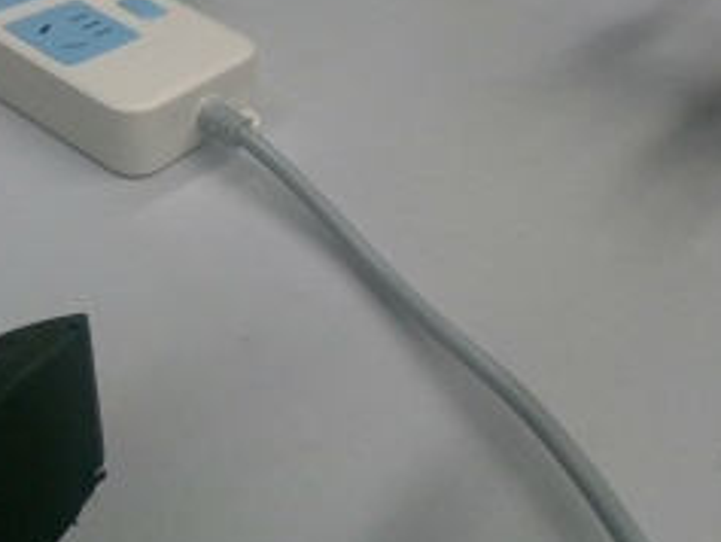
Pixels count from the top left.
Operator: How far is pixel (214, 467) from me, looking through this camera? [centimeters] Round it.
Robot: ~16 centimetres
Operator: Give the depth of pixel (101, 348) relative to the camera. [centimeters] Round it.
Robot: ~18 centimetres
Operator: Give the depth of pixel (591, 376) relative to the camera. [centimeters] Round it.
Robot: ~21 centimetres
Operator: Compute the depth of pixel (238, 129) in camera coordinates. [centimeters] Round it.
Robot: ~23 centimetres
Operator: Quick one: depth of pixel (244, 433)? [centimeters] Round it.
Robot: ~17 centimetres
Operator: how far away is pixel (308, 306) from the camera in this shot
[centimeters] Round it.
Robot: ~21 centimetres
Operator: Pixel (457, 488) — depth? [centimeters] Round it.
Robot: ~17 centimetres
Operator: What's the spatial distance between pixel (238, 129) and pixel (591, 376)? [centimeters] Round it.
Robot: ~15 centimetres
